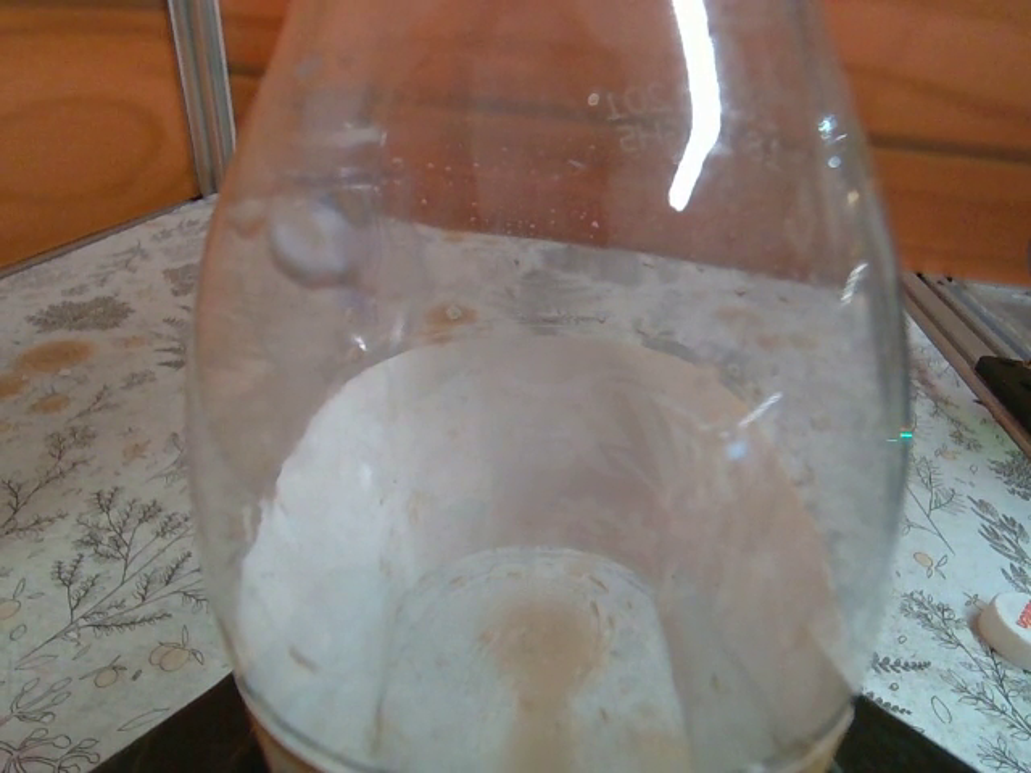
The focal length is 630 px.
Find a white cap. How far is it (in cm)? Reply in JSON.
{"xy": [1004, 624], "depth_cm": 24.5}
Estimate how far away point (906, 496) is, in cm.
32.7
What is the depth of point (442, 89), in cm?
27.4
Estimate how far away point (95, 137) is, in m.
0.581
